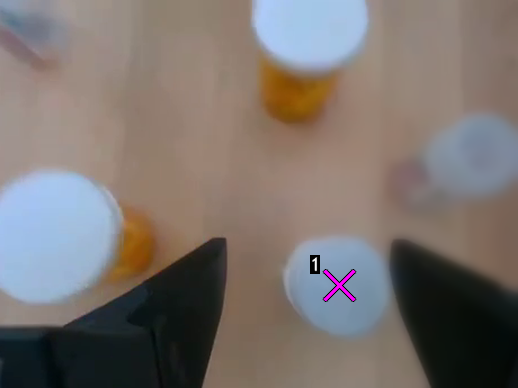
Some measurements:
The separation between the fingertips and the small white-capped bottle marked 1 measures 19 mm.
